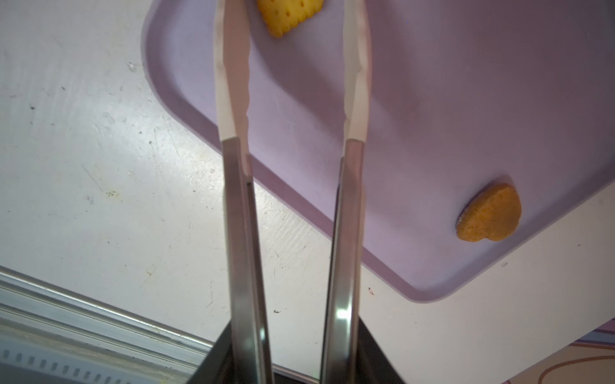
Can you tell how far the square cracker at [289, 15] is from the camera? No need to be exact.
12 centimeters

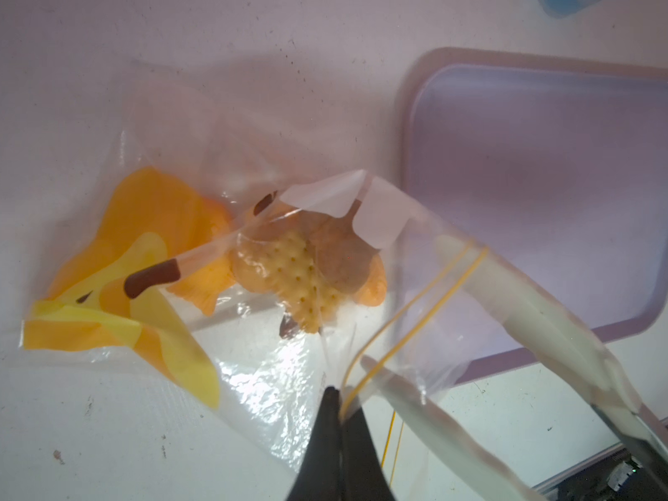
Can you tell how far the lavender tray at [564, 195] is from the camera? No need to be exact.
23 centimeters

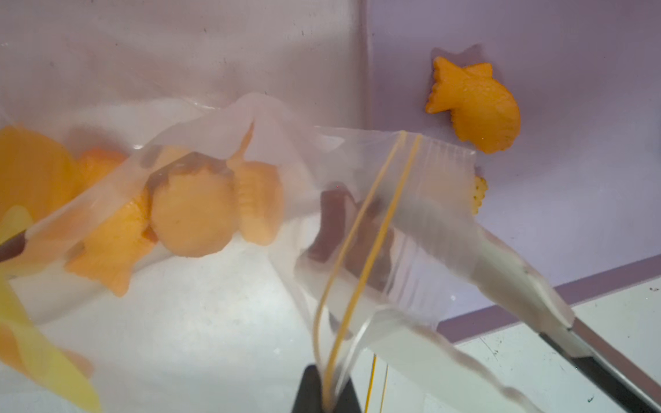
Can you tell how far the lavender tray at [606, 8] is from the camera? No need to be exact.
24 centimeters

